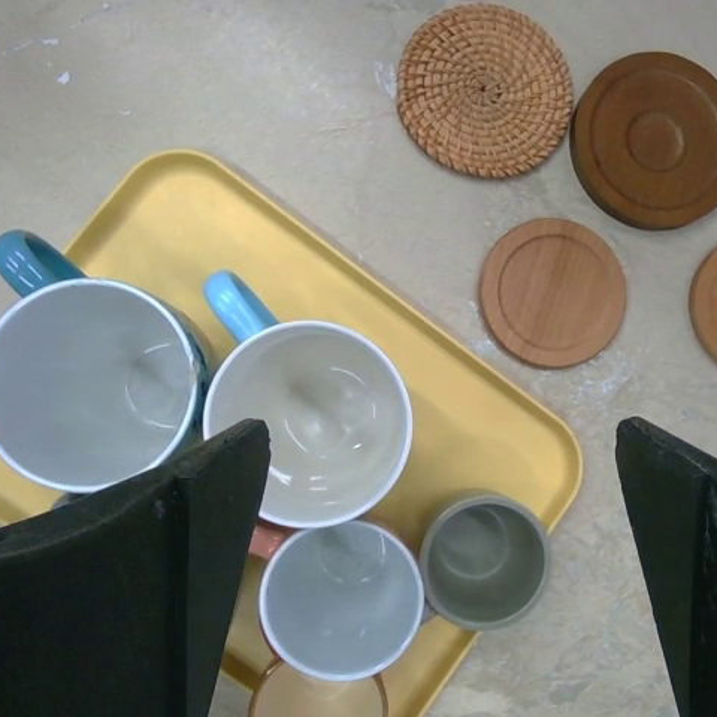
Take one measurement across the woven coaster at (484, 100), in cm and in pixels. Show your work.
Physical size ≈ 10.5 cm
Opposite edges: (399, 91), (571, 91)
Size in pixels = 571 - 399 = 172 px
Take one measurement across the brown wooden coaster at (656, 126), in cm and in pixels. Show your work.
Physical size ≈ 11.1 cm
Opposite edges: (656, 53), (656, 229)
Size in pixels = 229 - 53 = 176 px
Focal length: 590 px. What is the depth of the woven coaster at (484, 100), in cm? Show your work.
Depth = focal length × physical size / size in pixels = 590 × 10.5 / 172 = 36.0 cm
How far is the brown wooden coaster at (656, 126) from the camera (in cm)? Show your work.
Depth = focal length × physical size / size in pixels = 590 × 11.1 / 176 = 37.2 cm
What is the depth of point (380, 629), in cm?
26.7
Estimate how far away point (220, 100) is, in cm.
33.7
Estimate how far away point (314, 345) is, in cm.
26.0
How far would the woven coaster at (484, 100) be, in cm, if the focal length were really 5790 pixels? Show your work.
Depth = focal length × physical size / size in pixels = 5790 × 10.5 / 172 = 353.5 cm
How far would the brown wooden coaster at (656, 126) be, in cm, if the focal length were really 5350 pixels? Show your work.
Depth = focal length × physical size / size in pixels = 5350 × 11.1 / 176 = 337.4 cm
